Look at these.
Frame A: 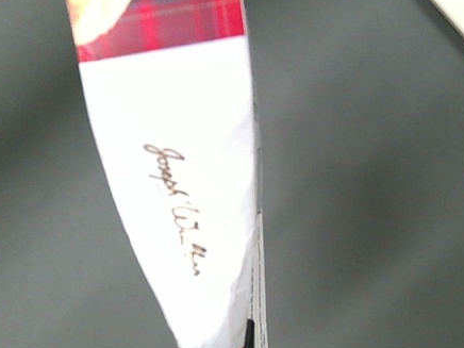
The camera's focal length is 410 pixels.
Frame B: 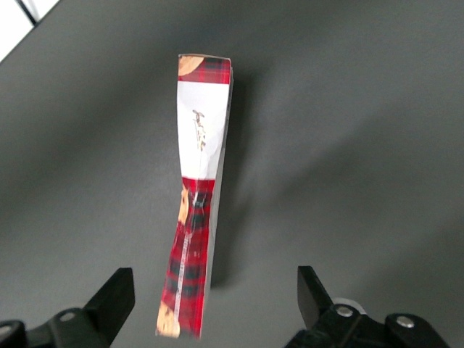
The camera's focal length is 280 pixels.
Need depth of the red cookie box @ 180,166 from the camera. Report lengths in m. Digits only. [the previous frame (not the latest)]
0.096

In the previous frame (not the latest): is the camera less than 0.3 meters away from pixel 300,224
no

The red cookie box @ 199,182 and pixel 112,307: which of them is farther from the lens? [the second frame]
red cookie box @ 199,182

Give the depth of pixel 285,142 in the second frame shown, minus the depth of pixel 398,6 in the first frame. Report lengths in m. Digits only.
-0.157

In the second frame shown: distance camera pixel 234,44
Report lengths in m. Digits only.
0.278

